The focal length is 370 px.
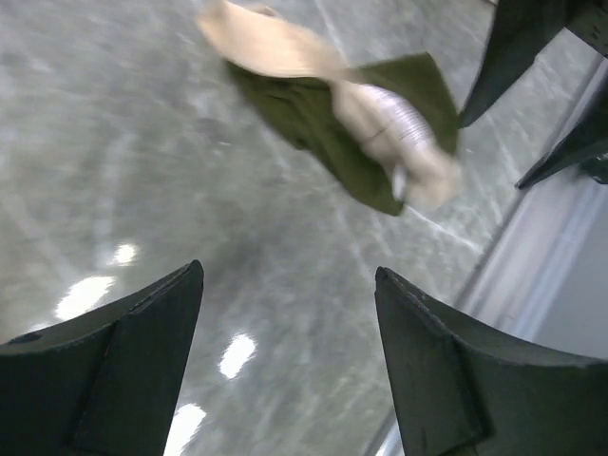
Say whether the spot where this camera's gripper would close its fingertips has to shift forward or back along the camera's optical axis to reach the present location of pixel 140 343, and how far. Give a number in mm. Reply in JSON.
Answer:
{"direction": "back", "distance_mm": 55}

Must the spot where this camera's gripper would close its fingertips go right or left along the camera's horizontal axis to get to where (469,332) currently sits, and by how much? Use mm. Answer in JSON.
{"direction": "right", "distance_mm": 44}

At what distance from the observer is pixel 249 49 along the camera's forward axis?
28.5 cm

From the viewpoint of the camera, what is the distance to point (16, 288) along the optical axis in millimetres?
245

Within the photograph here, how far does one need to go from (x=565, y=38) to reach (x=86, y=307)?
1.889 feet

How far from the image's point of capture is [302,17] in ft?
1.087

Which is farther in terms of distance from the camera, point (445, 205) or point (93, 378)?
point (445, 205)

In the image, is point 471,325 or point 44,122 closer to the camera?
point 471,325

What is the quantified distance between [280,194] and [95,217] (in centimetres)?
13.9

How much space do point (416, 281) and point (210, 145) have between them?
8.57 inches

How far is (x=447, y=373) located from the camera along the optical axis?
76 mm

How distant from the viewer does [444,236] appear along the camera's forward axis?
1.175 feet

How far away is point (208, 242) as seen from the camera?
28.8 centimetres

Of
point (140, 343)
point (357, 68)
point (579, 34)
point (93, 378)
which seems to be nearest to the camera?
point (93, 378)

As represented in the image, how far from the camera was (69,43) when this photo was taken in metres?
0.269

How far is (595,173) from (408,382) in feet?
1.512

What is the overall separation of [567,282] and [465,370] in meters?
0.424

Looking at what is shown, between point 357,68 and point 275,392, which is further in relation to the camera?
point 357,68

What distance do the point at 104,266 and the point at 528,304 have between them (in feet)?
1.306

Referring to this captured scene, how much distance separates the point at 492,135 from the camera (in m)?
0.390

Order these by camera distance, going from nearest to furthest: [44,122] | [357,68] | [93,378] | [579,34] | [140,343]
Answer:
[93,378], [140,343], [579,34], [44,122], [357,68]

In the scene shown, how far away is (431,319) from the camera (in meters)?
0.091

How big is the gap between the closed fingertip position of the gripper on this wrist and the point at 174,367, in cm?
5.3

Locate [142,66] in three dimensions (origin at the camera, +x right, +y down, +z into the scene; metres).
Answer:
(-0.123, -0.127, 0.284)

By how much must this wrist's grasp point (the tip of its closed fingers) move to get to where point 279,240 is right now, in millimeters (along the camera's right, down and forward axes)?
(-13, -9, 157)

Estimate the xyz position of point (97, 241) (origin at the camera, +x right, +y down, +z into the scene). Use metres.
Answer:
(-0.146, 0.008, 0.263)

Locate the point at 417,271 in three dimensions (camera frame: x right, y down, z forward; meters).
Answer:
(0.107, 0.038, 0.345)
